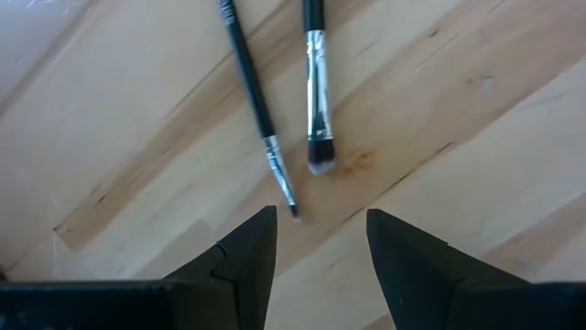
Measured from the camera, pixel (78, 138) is 0.133m away.
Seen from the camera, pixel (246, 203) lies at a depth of 0.130m.
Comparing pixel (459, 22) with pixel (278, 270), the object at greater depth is pixel (278, 270).
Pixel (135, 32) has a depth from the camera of 0.120m.
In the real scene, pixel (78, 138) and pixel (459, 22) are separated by 0.164m, point to point.
